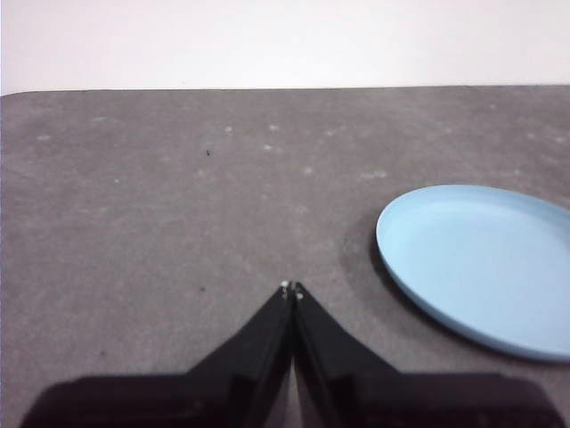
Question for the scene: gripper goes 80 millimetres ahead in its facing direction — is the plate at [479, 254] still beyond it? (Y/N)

Y

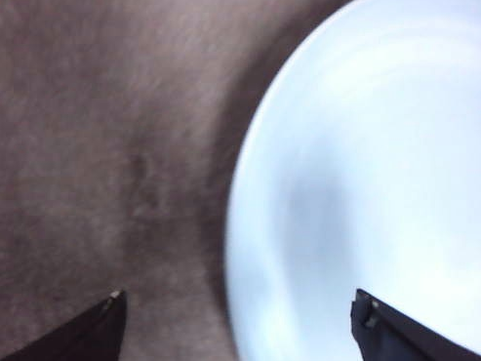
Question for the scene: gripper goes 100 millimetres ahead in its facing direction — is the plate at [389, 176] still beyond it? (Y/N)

N

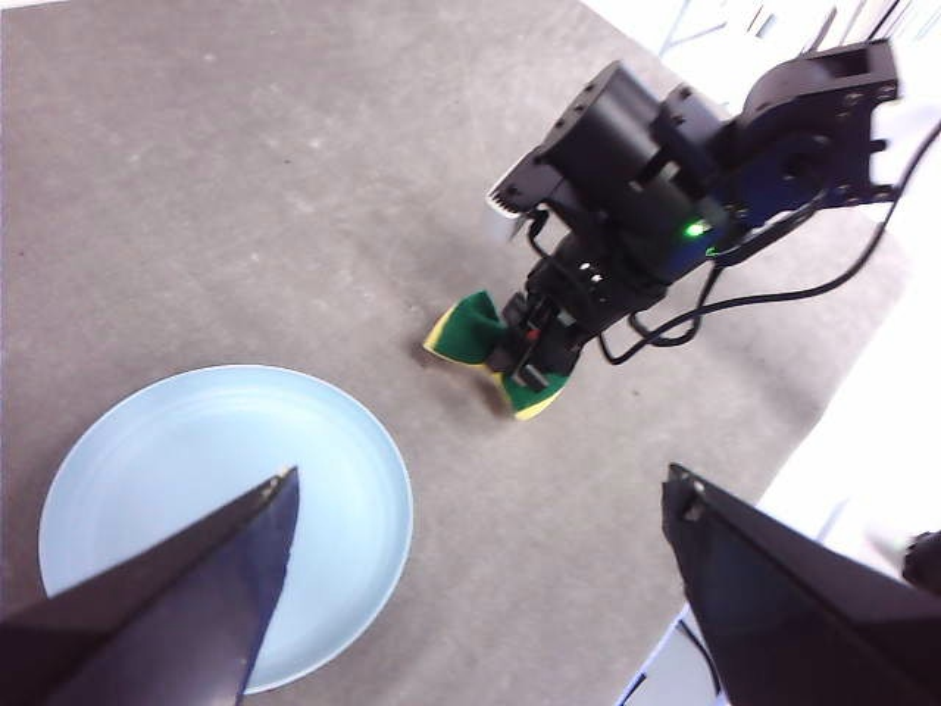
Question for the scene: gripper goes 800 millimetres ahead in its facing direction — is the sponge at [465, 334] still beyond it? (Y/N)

N

